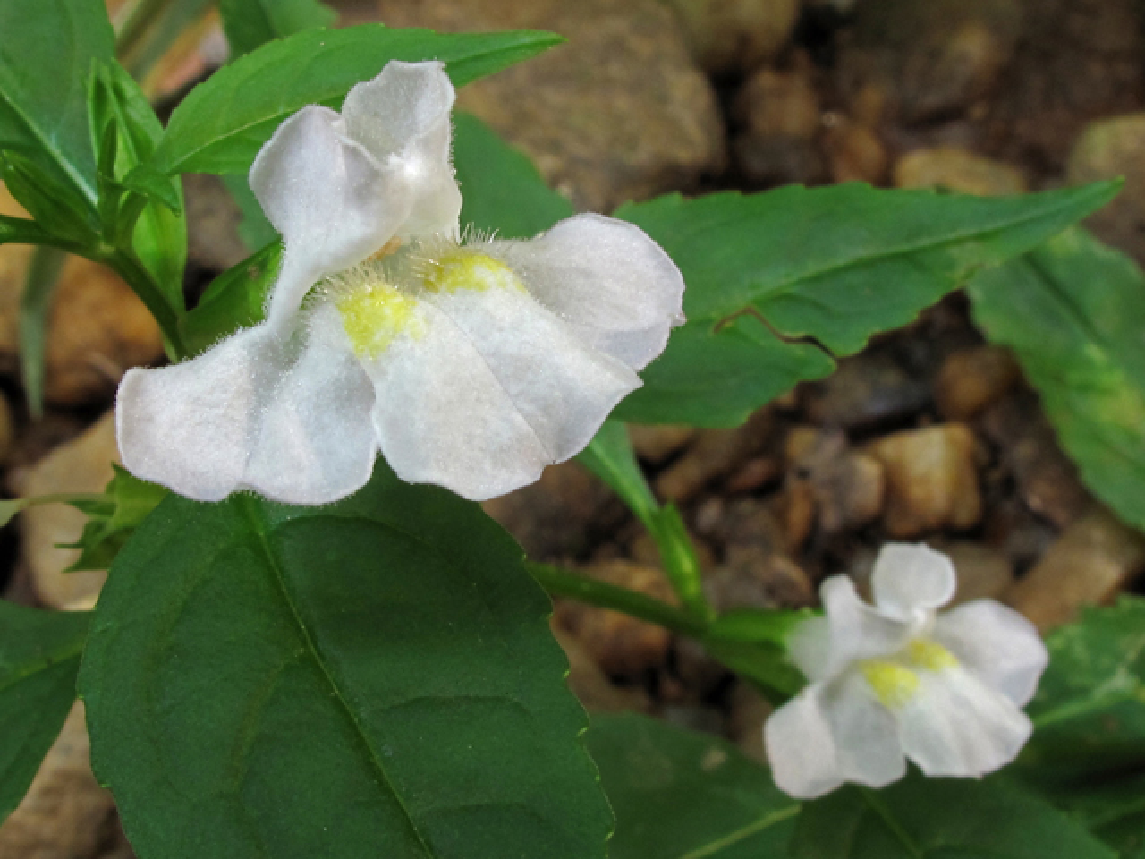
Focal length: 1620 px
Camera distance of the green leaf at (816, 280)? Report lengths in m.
Estimated at 0.092 metres.
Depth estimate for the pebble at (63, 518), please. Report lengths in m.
Approximately 0.116 metres.
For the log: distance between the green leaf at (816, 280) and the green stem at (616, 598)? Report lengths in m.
Roughly 0.021 metres in a straight line.
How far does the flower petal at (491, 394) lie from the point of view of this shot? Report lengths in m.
Estimated at 0.066 metres.
